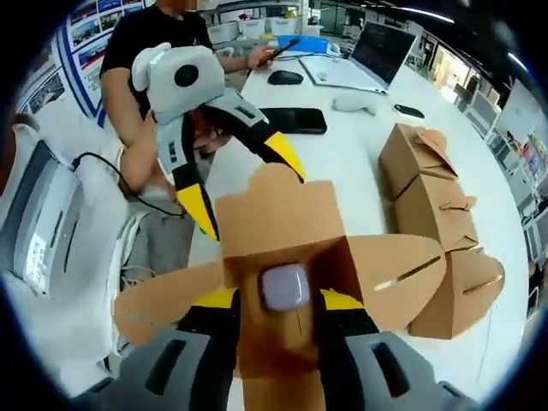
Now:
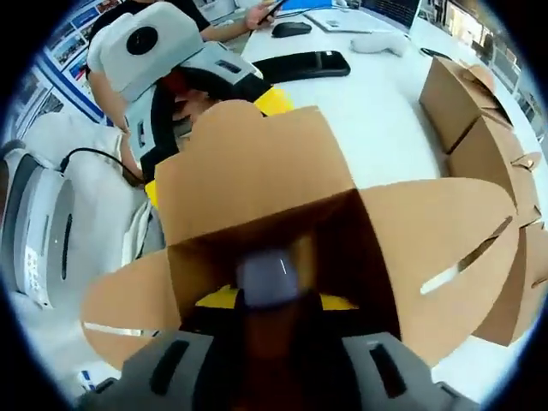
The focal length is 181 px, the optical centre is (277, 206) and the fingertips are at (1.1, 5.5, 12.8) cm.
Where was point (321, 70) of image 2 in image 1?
[303, 128]
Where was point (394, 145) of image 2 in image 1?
[351, 195]
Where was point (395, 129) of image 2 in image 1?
[353, 182]
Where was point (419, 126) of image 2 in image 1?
[374, 179]
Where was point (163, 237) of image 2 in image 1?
[152, 250]
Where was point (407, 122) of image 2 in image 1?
[364, 176]
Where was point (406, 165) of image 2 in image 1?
[358, 211]
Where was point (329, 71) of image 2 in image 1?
[309, 129]
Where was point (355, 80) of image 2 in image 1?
[330, 137]
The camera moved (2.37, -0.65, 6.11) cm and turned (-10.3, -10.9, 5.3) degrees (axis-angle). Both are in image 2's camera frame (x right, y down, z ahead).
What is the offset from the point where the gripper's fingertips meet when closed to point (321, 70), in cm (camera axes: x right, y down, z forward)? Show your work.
Same point in image 1: (303, 128)
Lens distortion: too large to triangulate
Depth ≈ 19.8 cm
Right of the camera ≈ 6.3 cm
Down from the camera ≈ -19.5 cm
From the fingertips = (right, down, depth) − fingertips = (6.3, -19.5, 19.8) − (1.1, 5.5, 12.8) = (5.2, -25.0, 7.0) cm
Between the fingers? no
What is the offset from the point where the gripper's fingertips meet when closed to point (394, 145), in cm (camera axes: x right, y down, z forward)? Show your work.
Same point in image 1: (351, 195)
Lens distortion: too large to triangulate
Depth ≈ 15.2 cm
Right of the camera ≈ 12.2 cm
Down from the camera ≈ -6.4 cm
From the fingertips = (right, down, depth) − fingertips = (12.2, -6.4, 15.2) − (1.1, 5.5, 12.8) = (11.1, -11.9, 2.4) cm
Between the fingers? no
